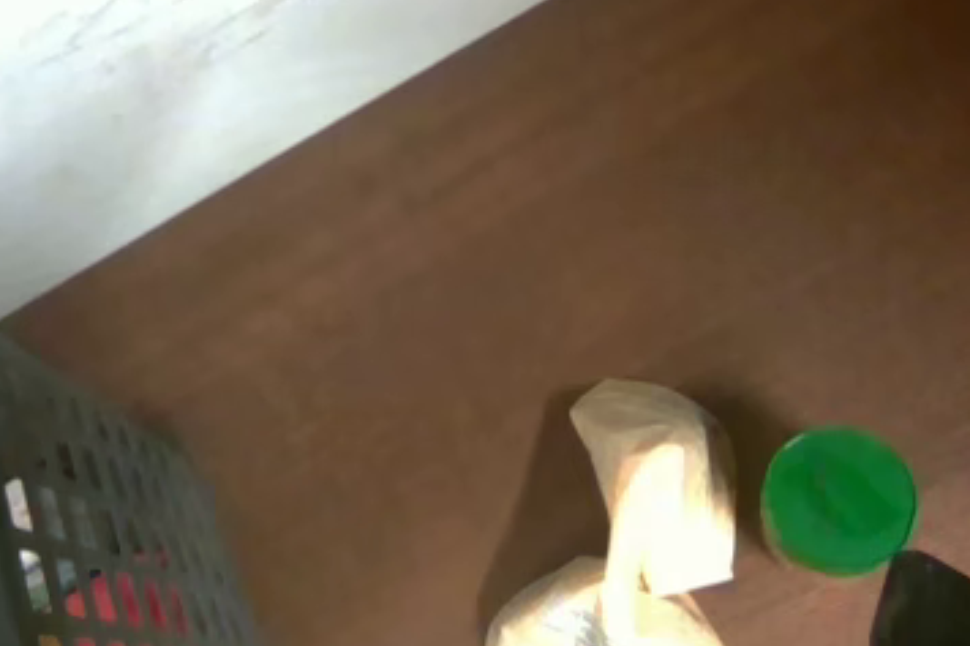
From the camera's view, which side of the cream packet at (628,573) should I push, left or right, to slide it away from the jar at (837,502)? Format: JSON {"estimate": "right"}
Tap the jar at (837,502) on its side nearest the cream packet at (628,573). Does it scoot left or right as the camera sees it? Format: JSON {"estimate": "right"}
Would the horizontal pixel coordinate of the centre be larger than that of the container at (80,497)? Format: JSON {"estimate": "yes"}
